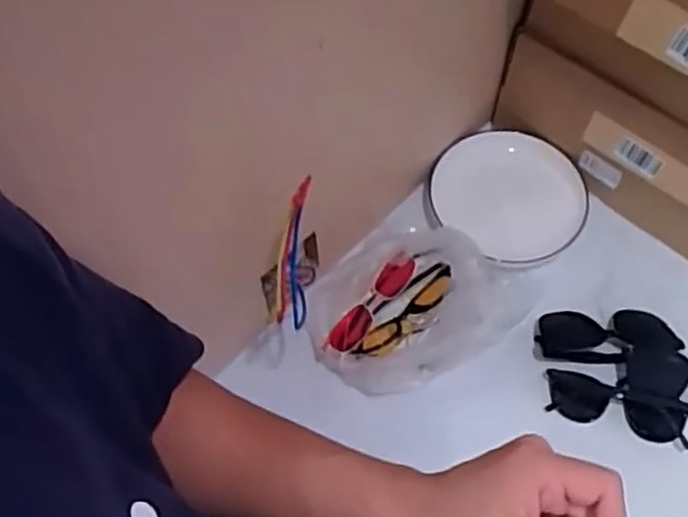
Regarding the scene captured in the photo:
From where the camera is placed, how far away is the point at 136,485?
34.3 cm

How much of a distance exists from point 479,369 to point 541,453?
1.131ft

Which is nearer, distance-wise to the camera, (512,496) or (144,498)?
(144,498)

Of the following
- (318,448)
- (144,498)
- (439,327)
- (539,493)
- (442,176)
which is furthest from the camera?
(442,176)

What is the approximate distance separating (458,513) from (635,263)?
50.1 centimetres

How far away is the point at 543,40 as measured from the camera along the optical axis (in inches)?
28.94

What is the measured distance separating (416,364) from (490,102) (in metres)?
0.36

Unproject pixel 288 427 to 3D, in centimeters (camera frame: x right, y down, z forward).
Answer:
(-3.7, 11.2, 48.1)

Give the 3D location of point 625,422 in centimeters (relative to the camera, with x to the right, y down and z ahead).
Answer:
(27.9, 16.3, 71.6)

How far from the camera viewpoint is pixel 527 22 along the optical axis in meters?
0.74

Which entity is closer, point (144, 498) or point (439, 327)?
point (144, 498)

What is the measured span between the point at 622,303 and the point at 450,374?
20.8cm

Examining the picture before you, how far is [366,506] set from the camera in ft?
1.41

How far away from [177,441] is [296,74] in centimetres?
28.4

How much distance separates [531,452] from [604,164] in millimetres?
491

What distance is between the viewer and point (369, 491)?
0.43 meters

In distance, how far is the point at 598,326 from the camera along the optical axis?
756 millimetres

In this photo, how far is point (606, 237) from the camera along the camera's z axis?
2.680ft

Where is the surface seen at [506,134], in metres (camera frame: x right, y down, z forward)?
(0.190, -0.146, 0.849)

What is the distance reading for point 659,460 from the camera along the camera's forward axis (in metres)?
0.70

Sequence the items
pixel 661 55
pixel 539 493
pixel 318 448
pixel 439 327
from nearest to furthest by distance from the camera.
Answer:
pixel 539 493
pixel 318 448
pixel 661 55
pixel 439 327

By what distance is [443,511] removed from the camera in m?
0.40

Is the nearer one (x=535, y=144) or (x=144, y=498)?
(x=144, y=498)
